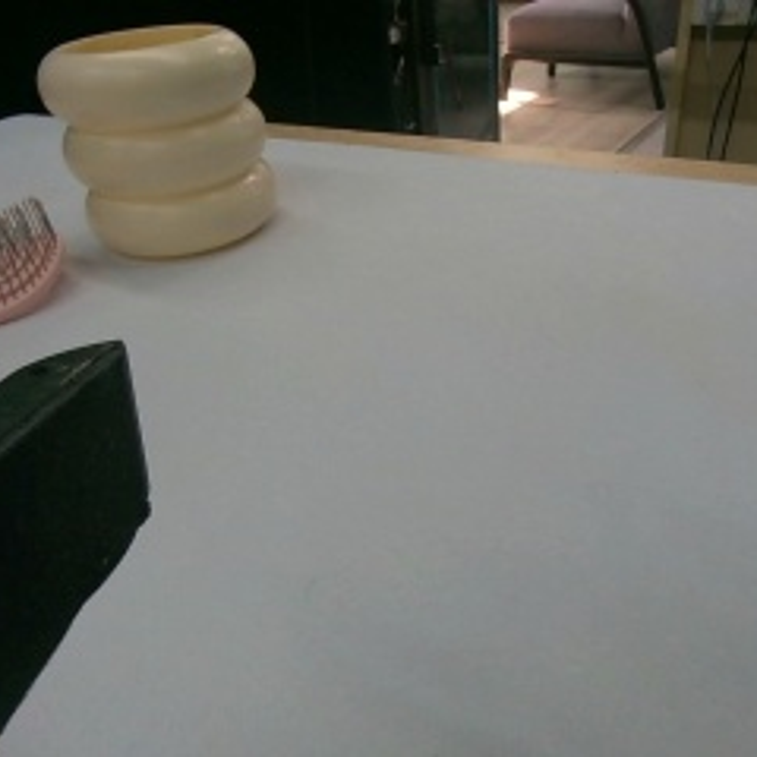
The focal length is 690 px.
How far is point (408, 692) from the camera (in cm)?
15.1
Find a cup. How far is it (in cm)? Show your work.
Pixel: (165, 140)
Edge pixels: (63, 158), (262, 125)
Apparent span = √((262 - 63)² + (158 - 125)²) = 202 px
True span ≈ 9.9 cm
Distance from the camera = focal length · true span / apparent span = 690 · 9.9 / 202 = 33.8 cm
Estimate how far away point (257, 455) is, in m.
0.223
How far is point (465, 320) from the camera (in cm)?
28.6
